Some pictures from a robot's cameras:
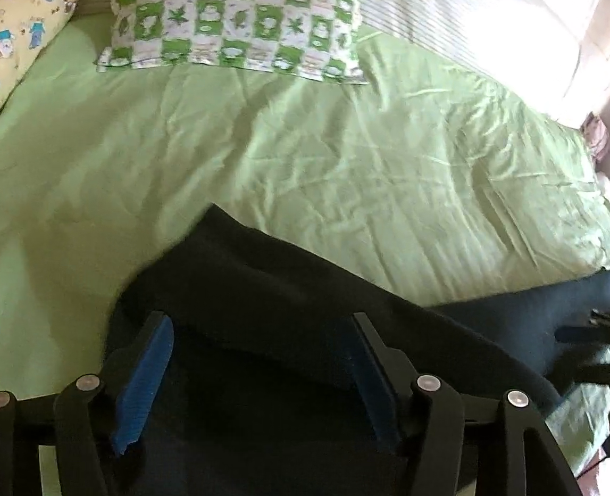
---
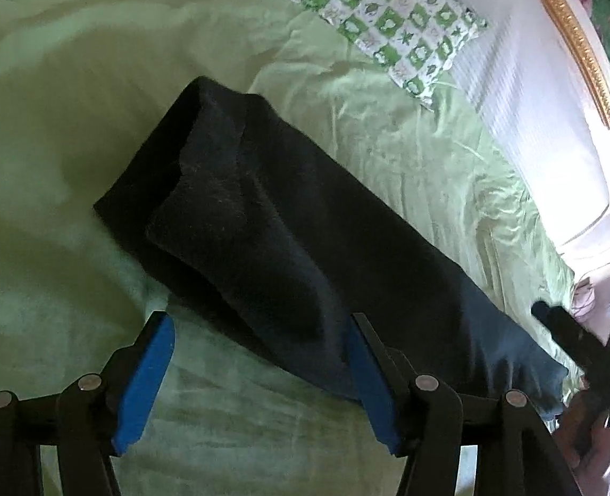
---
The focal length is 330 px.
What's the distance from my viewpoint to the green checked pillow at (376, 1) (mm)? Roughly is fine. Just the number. 384
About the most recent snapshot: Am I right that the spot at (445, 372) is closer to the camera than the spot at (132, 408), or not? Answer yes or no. No.
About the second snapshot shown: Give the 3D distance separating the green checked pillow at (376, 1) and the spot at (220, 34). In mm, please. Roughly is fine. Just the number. 298
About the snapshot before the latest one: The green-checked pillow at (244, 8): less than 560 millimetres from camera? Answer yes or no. Yes.
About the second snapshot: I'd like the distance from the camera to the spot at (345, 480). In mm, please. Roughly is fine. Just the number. 152
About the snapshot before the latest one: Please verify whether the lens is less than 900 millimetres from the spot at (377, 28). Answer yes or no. Yes.
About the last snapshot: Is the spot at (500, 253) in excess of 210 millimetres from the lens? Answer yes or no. Yes.
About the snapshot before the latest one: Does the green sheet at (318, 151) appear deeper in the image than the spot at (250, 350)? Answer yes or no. Yes.
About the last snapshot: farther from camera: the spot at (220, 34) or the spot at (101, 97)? spot at (220, 34)
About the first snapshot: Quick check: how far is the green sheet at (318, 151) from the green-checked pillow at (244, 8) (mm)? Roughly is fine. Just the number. 204
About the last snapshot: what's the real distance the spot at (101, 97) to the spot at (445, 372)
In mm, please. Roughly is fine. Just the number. 308
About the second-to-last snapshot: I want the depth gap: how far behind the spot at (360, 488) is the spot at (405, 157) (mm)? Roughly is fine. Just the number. 232
